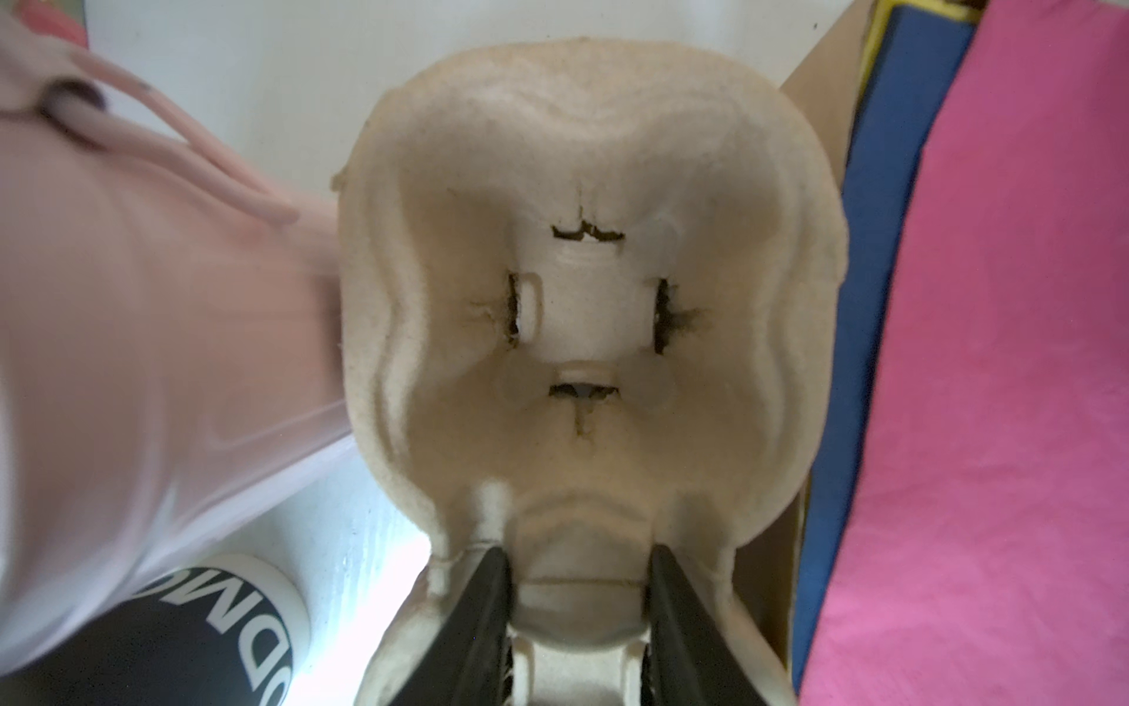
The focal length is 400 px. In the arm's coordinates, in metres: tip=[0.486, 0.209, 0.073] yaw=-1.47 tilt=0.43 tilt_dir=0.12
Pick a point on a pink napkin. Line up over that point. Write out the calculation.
Pink napkin: at (978, 604)
Where the gripper would land: (571, 574)
Error right in the image ≈ 0.103 m
Error up in the image ≈ -0.009 m
Image right, in the arm's axes = (cos(yaw), sin(yaw)) = (cos(-1.47), sin(-1.47)) = (0.101, -0.995)
Image up, in the arm's axes = (-sin(yaw), cos(yaw)) = (0.995, 0.101)
Move = error right × image right + error up × image up = 0.103 × (0.101, -0.995) + (-0.009) × (0.995, 0.101) = (0.001, -0.103) m
New position = tip + move = (0.486, 0.209) + (0.001, -0.103) = (0.487, 0.106) m
Distance to move = √(0.001² + (-0.103)²) = 0.103 m
Lined up to begin with (within 0.02 m)? 0.103 ≥ 0.02, so no
